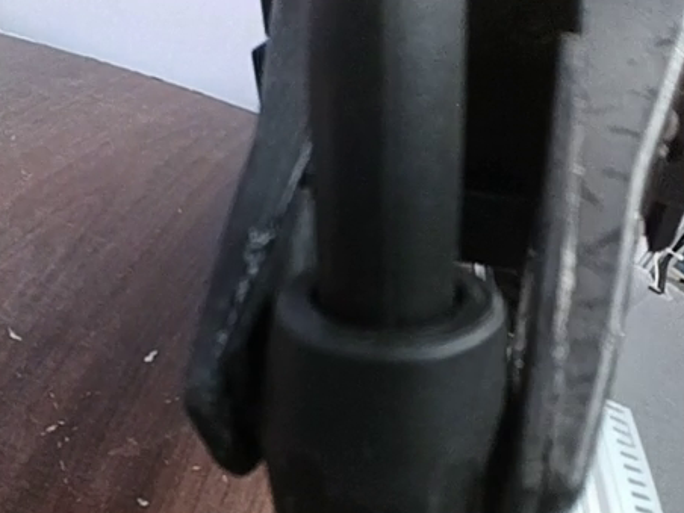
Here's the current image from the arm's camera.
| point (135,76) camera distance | 0.520 meters |
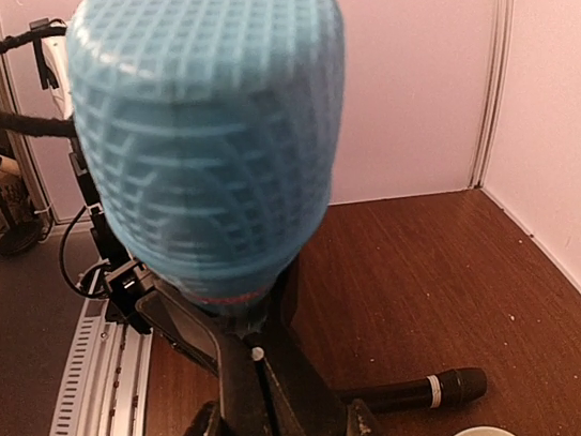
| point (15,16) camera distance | 0.460 meters |
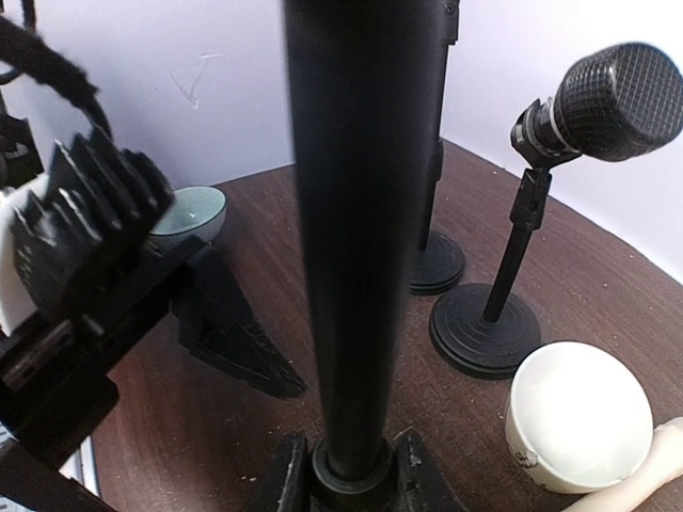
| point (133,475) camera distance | 0.210 meters |
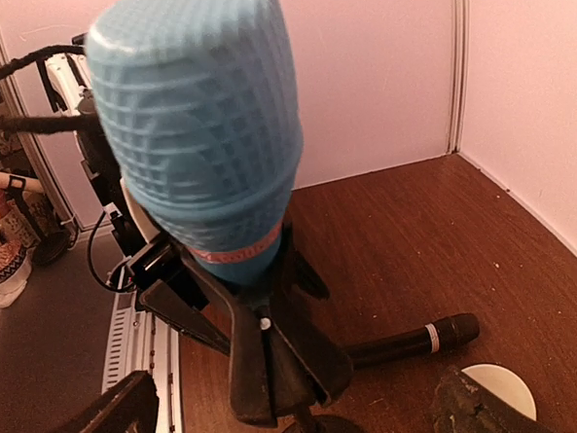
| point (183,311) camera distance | 0.178 meters |
